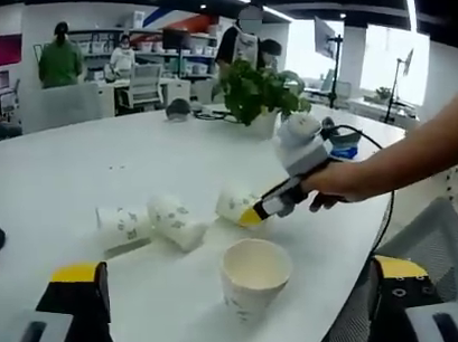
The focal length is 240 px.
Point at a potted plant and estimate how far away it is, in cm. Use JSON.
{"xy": [258, 94], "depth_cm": 83.3}
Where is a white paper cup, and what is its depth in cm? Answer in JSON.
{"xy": [255, 265], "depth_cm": 22.6}
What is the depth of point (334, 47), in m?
2.173
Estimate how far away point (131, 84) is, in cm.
272.3
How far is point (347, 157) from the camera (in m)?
0.804
